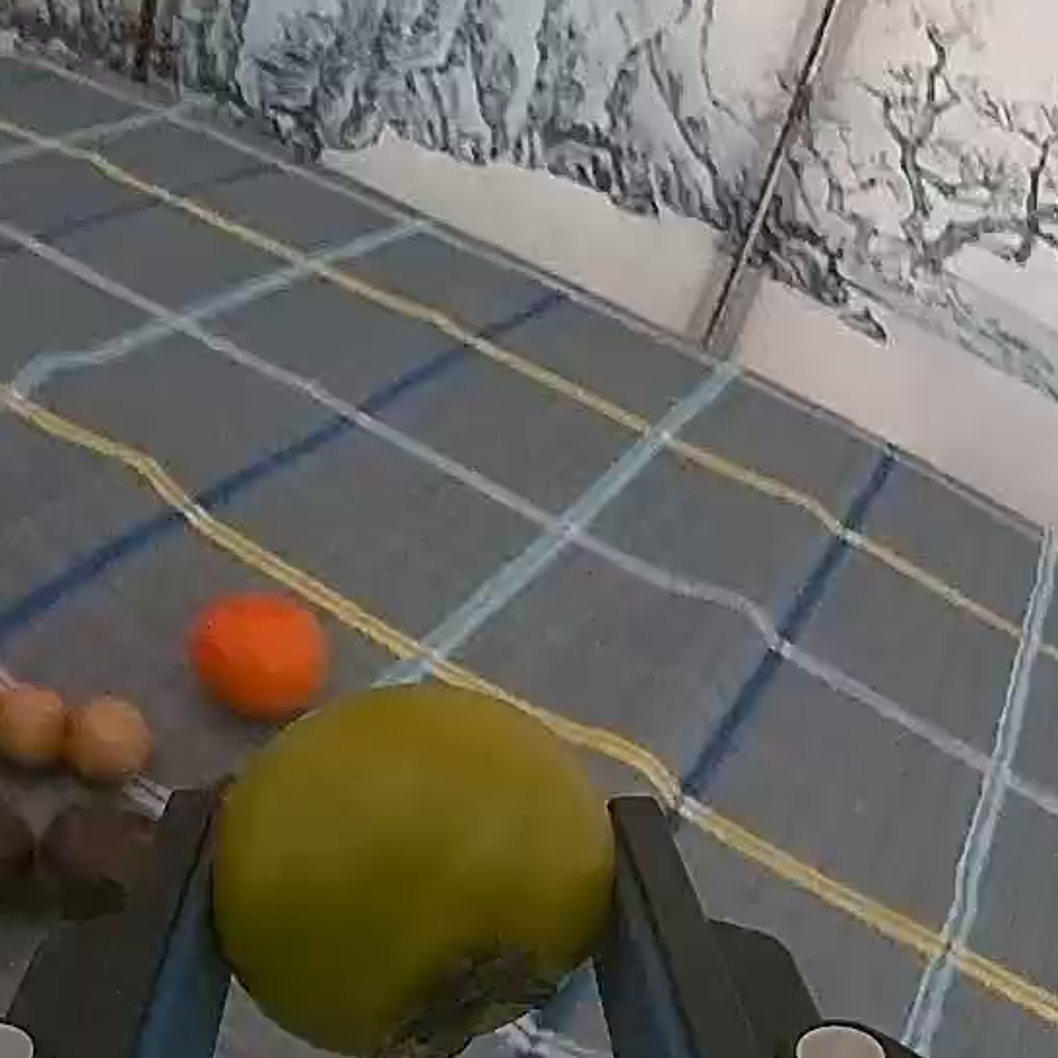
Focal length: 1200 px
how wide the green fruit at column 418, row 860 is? 0.04 metres
